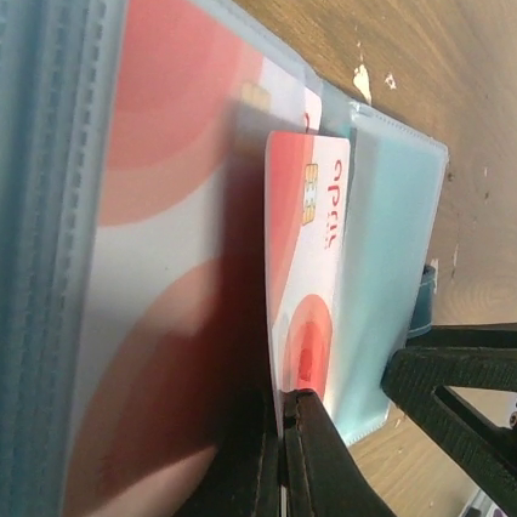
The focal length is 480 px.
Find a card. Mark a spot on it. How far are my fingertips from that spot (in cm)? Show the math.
Where the fingertips would meet: at (283, 422), depth: about 9.5 cm
Card: at (307, 166), depth: about 9.3 cm
Forward = object depth - fingertip depth = 9.3 - 9.5 = -0.2 cm
Right of the fingertips: about 0.5 cm
Down from the fingertips: about -5.1 cm
Total distance = sqrt(forward^2 + right^2 + down^2) = sqrt((-0.2)^2 + 0.5^2 + (-5.1)^2) = 5.1 cm
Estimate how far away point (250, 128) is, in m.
0.083
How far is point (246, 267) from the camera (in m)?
0.089
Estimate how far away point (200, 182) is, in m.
0.074
